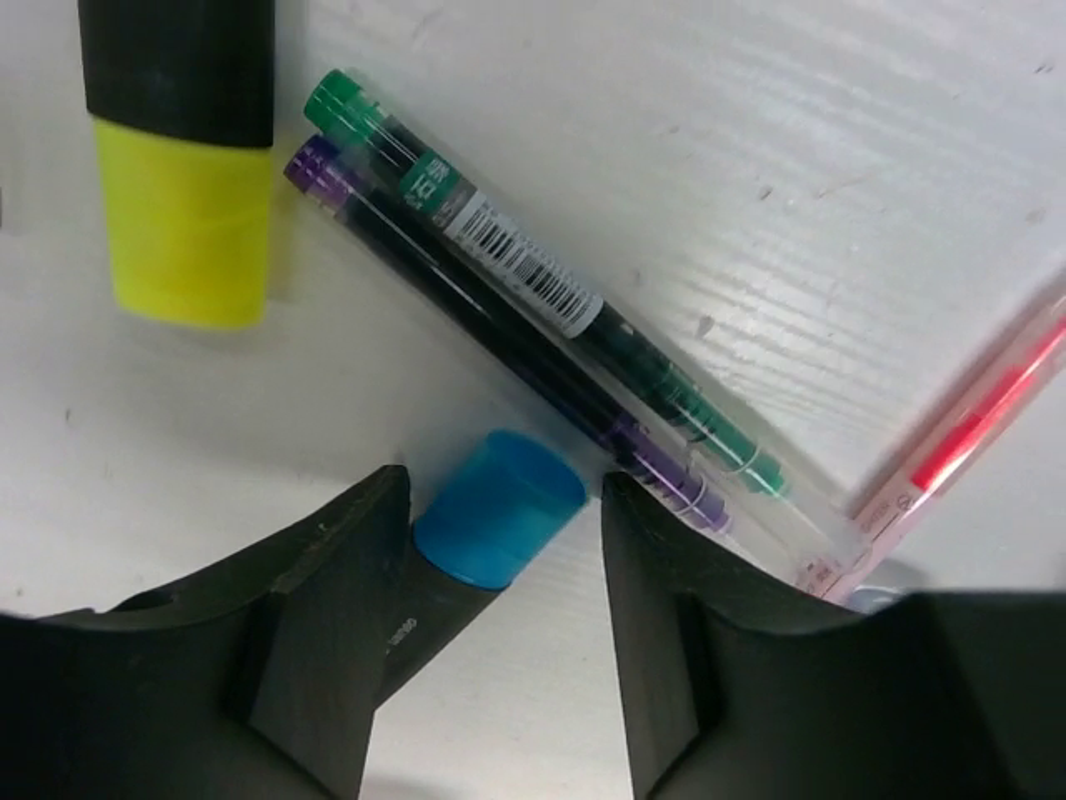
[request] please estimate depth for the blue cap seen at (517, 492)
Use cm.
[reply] approximately 13.9 cm
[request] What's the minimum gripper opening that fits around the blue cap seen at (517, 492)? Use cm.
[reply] approximately 2.5 cm
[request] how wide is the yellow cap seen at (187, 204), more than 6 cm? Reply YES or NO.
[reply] NO
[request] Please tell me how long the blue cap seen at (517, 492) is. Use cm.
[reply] approximately 3.6 cm
